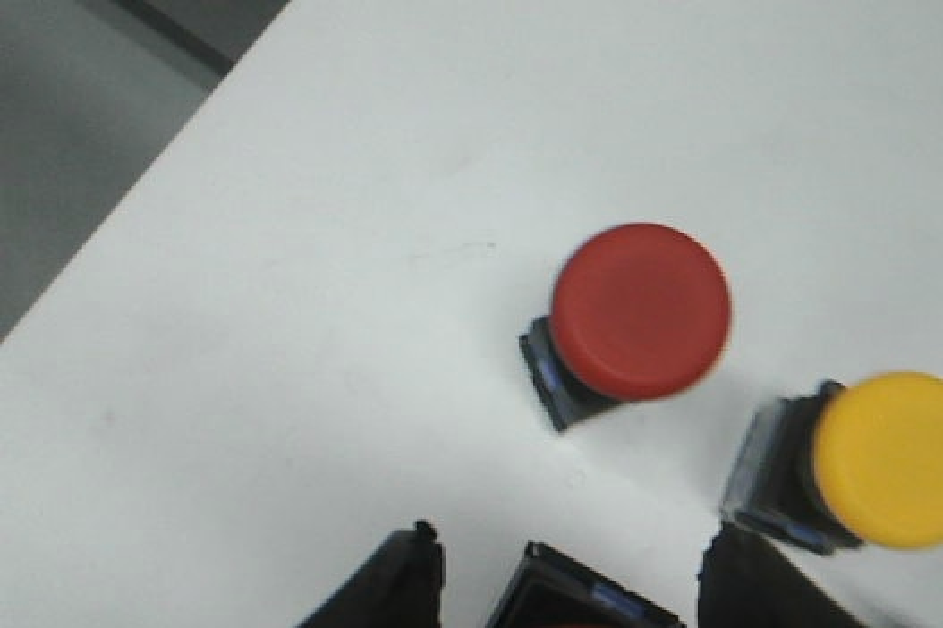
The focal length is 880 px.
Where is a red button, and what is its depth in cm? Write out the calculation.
Location: (641, 303)
Edges: (552, 312), (729, 312)
Size in pixels = 729 - 552 = 177 px
Physical size: about 3.6 cm
Distance from the camera = focal length * physical size / size in pixels = 880 * 3.6 / 177 = 17.9 cm
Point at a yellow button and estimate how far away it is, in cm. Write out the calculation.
Location: (904, 460)
Edges: (904, 373), (904, 546)
Size in pixels = 546 - 373 = 173 px
Physical size: about 3.5 cm
Distance from the camera = focal length * physical size / size in pixels = 880 * 3.5 / 173 = 17.8 cm
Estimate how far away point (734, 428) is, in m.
0.25
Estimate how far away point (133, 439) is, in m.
0.23
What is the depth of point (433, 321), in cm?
24.6
